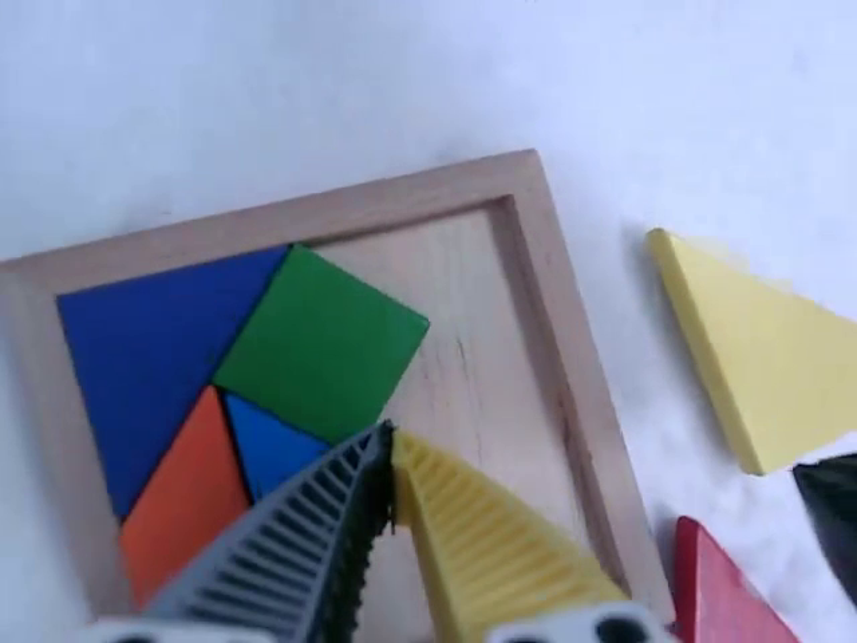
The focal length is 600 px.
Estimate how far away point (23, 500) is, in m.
0.129
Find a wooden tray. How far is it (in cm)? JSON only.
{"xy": [504, 387], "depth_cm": 14.8}
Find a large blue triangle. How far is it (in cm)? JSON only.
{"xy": [150, 338], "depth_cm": 12.7}
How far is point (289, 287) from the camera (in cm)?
13.1
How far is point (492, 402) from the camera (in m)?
0.147
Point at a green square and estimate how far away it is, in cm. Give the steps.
Position in the image: (326, 347)
Edge pixels: (253, 311), (391, 392)
Span in pixels = √((391 - 253)² + (392 - 311)²) = 160 px
Real span ≈ 3.5 cm
Depth = focal length · real span / span in pixels = 600 · 3.5 / 160 = 13.1 cm
